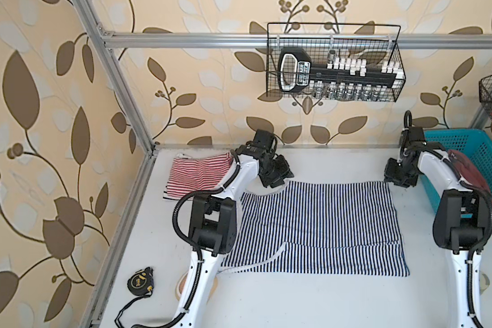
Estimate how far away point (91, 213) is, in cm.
92.9
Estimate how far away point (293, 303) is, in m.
0.91
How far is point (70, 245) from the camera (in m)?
0.85
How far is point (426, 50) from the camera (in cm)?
97.4
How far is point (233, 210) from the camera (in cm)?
70.8
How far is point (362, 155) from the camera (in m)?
1.19
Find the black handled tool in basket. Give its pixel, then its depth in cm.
(297, 73), 85.7 cm
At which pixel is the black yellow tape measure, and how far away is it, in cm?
(141, 283), 87.3 cm
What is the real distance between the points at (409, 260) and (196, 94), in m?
0.84
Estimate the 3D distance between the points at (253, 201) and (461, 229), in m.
0.60
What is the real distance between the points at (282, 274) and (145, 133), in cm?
72.6
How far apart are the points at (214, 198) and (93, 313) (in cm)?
52.2
